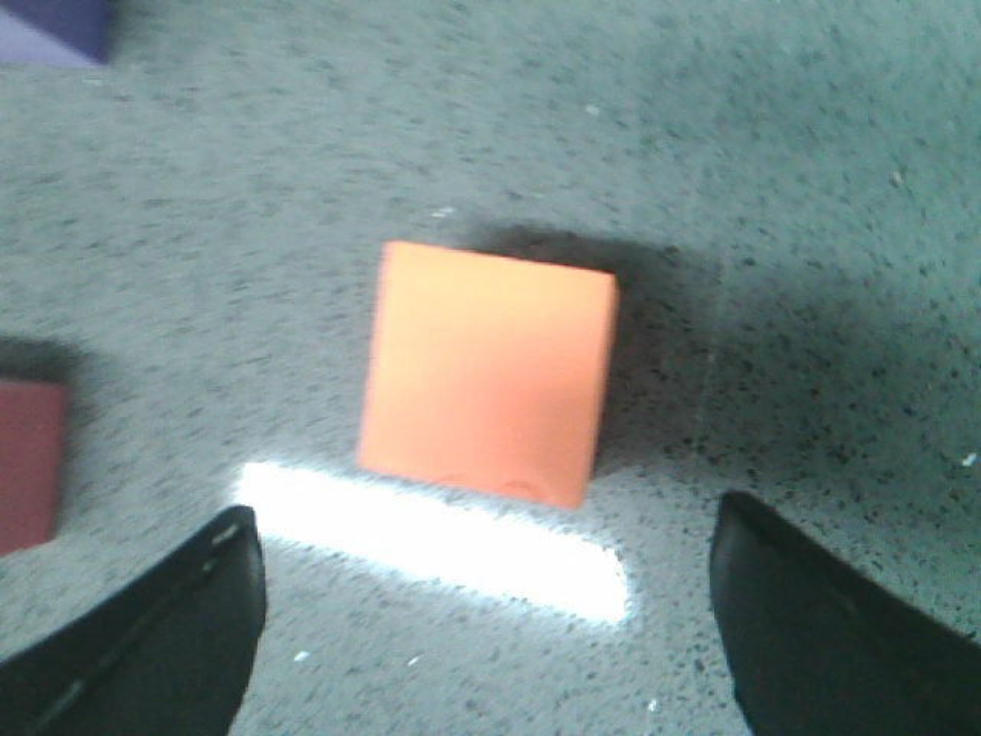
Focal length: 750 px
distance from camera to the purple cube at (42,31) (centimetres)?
24.7
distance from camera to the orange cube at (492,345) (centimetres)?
18.8
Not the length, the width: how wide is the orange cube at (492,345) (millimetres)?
59
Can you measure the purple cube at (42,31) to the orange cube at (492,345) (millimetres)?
188
